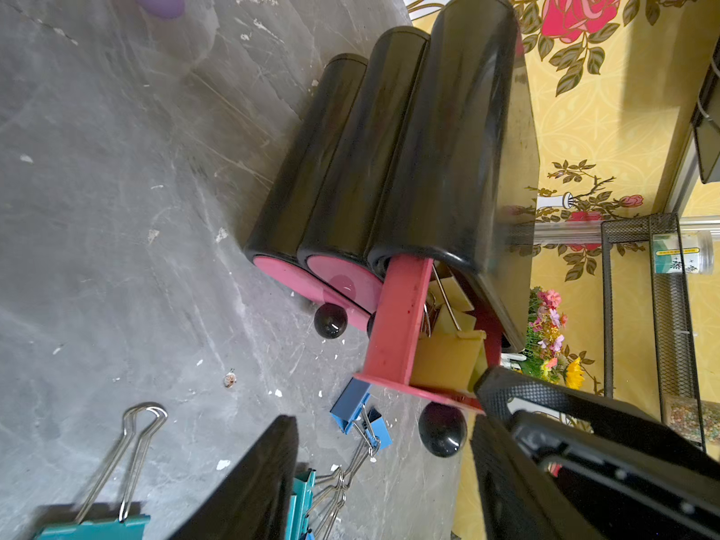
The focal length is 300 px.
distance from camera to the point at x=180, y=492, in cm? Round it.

22 centimeters

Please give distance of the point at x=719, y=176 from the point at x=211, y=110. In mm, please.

623 millimeters

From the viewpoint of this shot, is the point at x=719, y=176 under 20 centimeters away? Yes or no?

no

